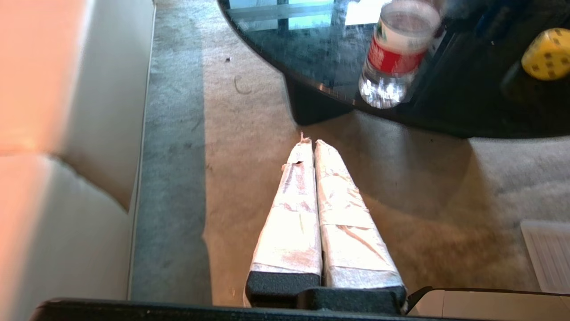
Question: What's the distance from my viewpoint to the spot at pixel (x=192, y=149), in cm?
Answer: roughly 89.4cm

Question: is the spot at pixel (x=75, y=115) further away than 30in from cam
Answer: no

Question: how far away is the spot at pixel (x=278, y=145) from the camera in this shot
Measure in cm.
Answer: roughly 89.9cm

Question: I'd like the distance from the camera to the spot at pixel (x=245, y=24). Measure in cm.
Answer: roughly 50.9cm

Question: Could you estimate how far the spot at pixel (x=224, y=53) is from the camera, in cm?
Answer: roughly 111.1cm

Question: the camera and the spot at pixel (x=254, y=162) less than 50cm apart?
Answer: no

